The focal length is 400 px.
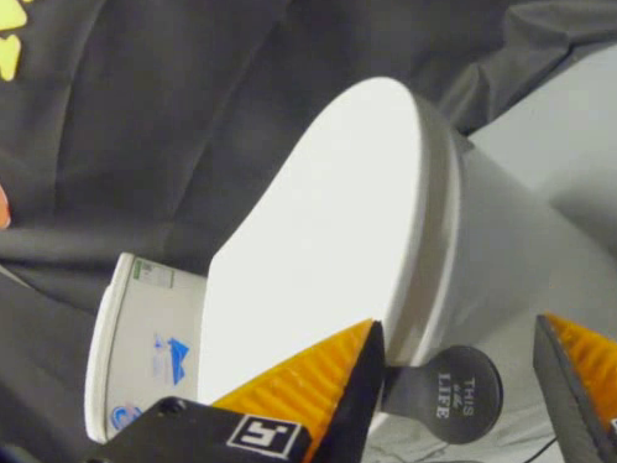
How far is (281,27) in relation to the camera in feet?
2.651

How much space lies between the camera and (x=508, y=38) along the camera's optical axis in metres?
0.761

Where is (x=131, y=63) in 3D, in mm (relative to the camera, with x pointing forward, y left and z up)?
(820, 474, 410)

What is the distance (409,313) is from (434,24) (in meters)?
0.862

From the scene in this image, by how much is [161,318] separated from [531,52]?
100.2 centimetres

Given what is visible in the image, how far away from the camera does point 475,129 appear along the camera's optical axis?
3.225ft

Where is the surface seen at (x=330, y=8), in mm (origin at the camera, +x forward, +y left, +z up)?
(777, -10, 568)

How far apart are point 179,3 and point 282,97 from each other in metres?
0.383

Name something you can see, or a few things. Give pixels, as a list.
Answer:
- toilet lid [320, 234]
- white container [135, 339]
- bowl [524, 259]
- dark round disc [444, 395]

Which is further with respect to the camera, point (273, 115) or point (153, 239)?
point (153, 239)

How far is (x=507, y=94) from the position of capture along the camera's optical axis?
0.846 meters

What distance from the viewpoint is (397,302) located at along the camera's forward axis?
0.185m

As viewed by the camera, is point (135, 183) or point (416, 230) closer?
point (416, 230)

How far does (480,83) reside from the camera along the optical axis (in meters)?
0.869

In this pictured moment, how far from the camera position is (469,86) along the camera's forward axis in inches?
34.90

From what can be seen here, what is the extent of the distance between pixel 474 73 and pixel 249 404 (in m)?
1.011

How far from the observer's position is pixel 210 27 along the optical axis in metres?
0.789

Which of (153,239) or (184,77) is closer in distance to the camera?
(184,77)
